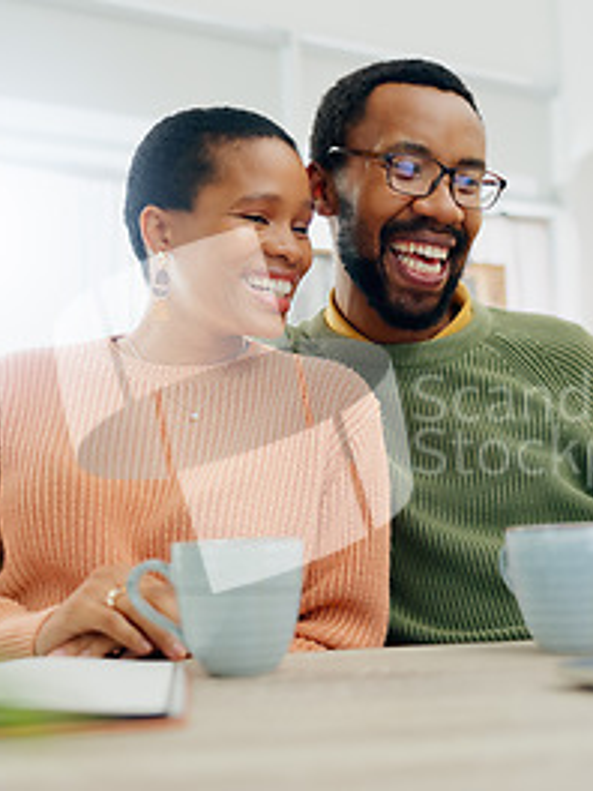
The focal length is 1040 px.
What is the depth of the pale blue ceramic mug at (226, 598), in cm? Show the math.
Opposite edges: (126, 591), (303, 591)
Actual size ≈ 12.1 cm
Apparent size = 303 - 126 = 177 px
Depth = focal length · actual size / apparent size = 1040 · 12.1 / 177 = 71.1 cm
